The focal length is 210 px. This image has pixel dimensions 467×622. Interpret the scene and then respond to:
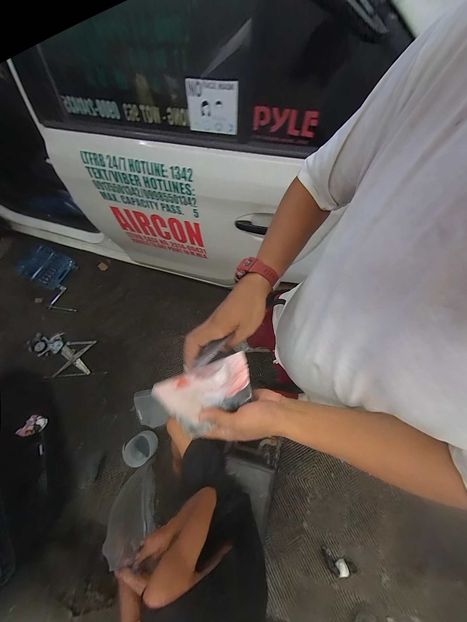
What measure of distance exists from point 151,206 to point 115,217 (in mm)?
224

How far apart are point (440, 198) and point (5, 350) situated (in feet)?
6.48

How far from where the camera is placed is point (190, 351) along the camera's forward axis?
29.4 centimetres

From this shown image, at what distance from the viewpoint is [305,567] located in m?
1.06

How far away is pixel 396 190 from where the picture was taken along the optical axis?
0.20 meters

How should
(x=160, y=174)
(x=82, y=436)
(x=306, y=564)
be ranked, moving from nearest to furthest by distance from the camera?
(x=160, y=174) → (x=306, y=564) → (x=82, y=436)

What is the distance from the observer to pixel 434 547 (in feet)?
3.57

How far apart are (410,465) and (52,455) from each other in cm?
165.8

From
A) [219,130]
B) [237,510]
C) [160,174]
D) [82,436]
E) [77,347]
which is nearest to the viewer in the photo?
[219,130]

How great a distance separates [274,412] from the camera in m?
0.30

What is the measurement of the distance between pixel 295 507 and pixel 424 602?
27.40 inches

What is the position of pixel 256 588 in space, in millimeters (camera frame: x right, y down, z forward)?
(75, 884, 655)

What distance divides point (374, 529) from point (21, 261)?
9.253 feet

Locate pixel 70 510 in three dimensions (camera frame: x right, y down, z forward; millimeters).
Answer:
(-890, 1088, 1123)

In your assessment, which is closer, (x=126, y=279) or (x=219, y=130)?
(x=219, y=130)

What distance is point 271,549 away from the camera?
3.547ft

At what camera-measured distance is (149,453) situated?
116.9 cm

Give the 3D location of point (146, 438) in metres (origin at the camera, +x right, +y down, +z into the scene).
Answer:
(-0.505, 0.744, 1.197)

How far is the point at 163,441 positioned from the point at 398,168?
149.9 centimetres

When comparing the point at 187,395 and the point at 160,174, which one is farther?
the point at 160,174

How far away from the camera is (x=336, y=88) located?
20.96 inches

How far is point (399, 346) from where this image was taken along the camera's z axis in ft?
0.68

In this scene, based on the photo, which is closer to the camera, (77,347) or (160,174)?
(160,174)
